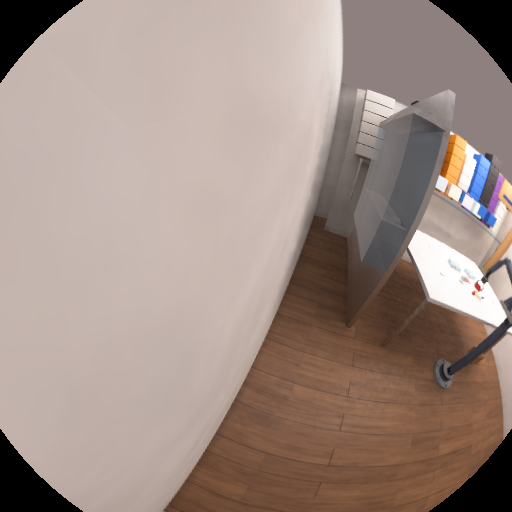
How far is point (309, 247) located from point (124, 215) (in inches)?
100.22

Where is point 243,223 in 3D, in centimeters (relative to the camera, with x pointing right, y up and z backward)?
(-1.3, 3.5, -19.6)

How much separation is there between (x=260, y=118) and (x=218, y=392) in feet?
1.79

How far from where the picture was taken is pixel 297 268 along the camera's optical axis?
2108 millimetres

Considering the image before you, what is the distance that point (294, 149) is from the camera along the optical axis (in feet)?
0.98

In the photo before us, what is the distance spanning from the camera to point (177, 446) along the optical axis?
20.0 cm

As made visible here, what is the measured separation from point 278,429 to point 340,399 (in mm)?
506

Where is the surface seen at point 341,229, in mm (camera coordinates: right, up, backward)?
(1410, 437, -2827)

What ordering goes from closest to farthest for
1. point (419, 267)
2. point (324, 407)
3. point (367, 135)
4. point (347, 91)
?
point (324, 407)
point (419, 267)
point (367, 135)
point (347, 91)

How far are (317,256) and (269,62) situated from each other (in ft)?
7.79

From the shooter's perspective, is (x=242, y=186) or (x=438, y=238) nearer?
(x=242, y=186)

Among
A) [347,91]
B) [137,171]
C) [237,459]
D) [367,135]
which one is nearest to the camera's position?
[137,171]

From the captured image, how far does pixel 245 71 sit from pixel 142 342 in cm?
20.0

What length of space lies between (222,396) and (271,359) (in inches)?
34.41

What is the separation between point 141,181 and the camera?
0.214ft

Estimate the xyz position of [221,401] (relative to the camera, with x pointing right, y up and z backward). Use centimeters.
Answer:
(-11.7, -49.4, -48.9)

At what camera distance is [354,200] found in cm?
248.2

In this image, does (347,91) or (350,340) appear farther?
(347,91)

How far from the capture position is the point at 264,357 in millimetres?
1255

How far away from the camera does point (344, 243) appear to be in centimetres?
269.2

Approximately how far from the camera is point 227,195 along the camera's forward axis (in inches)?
5.62

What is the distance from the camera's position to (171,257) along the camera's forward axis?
10.4cm

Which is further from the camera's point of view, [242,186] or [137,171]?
[242,186]
